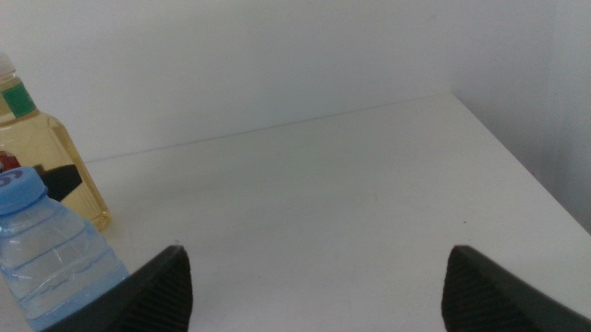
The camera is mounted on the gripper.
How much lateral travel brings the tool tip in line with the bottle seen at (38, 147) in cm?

left by 25.8 centimeters

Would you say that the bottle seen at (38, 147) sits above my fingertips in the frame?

yes

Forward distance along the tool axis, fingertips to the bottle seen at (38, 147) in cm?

around 28.7 centimeters

